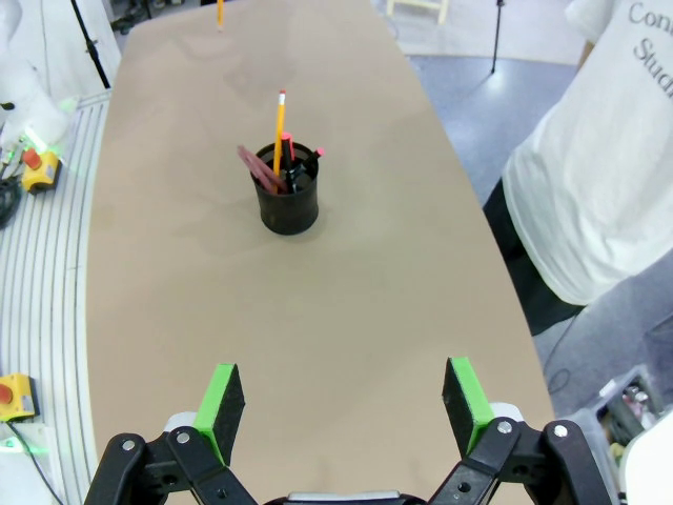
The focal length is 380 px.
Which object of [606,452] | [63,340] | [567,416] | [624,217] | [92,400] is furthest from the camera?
[567,416]

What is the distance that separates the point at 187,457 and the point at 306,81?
681mm

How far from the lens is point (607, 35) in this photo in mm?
381

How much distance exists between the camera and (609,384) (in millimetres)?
1256

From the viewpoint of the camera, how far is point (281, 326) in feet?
1.533

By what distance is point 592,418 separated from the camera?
111.4 centimetres

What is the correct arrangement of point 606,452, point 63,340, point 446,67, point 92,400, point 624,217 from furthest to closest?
point 446,67
point 606,452
point 63,340
point 624,217
point 92,400

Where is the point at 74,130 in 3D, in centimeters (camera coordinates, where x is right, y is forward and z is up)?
(-66.3, 76.3, 33.0)

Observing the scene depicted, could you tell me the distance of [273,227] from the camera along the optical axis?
0.506 m

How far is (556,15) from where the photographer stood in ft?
8.706

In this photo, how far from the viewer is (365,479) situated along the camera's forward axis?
1.299ft

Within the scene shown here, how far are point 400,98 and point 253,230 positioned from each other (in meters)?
0.363

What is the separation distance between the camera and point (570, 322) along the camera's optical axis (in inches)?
57.63

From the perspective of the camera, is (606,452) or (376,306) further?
(606,452)

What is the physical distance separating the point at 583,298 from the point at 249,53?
80.9 cm

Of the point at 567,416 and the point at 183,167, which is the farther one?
the point at 567,416

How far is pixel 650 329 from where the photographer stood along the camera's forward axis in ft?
4.785

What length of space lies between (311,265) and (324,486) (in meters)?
0.280

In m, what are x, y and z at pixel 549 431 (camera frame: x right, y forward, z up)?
(0.056, 0.083, -0.045)

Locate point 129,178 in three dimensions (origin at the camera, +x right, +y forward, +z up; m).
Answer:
(-0.335, 0.547, 0.135)

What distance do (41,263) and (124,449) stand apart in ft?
2.517

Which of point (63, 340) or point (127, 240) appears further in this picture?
point (63, 340)

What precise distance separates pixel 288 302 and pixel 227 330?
0.086 metres
